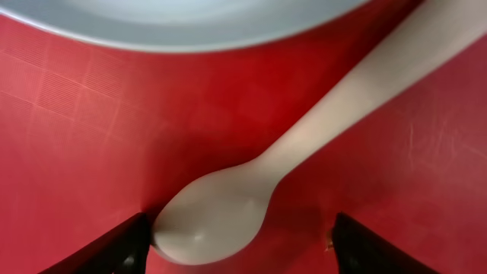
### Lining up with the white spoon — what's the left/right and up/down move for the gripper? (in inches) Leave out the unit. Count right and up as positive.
(-0.5, +0.2)

